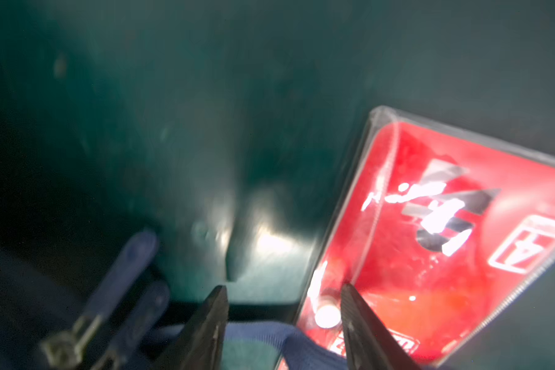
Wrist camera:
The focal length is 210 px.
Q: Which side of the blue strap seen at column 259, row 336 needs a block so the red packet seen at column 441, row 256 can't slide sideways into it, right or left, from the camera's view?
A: right
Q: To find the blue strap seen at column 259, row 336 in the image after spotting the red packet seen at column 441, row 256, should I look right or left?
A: left
